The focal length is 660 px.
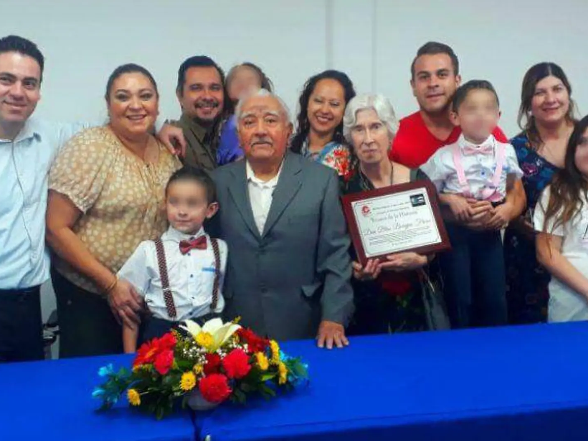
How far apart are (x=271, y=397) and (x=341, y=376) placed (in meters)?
0.29

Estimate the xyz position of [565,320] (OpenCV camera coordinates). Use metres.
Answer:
(1.20, 0.44, 2.93)

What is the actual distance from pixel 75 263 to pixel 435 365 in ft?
4.70

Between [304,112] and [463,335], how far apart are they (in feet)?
4.26

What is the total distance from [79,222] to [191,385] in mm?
1167

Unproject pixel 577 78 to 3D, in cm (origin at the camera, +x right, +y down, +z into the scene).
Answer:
(187, -94, 439)

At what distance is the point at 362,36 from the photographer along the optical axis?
4031 millimetres

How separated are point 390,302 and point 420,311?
13cm

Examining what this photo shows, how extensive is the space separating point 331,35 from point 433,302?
191 centimetres

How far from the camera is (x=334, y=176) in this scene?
268 cm

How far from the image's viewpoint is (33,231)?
2.59 meters

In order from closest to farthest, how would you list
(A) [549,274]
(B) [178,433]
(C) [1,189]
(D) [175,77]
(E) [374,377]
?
(B) [178,433], (E) [374,377], (C) [1,189], (A) [549,274], (D) [175,77]

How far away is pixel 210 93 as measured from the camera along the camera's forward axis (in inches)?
127

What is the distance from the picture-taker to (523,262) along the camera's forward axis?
329cm

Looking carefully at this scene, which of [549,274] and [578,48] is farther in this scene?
[578,48]

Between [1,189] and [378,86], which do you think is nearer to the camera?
[1,189]

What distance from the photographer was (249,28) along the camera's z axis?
391 cm

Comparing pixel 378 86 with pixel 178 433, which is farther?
pixel 378 86

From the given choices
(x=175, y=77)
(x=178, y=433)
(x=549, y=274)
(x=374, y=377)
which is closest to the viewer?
(x=178, y=433)

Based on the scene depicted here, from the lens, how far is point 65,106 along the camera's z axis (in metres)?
3.77

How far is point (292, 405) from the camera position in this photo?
189 centimetres

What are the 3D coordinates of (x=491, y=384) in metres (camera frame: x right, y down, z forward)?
(0.60, 0.50, 2.01)

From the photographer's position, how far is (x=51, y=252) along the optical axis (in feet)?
9.05
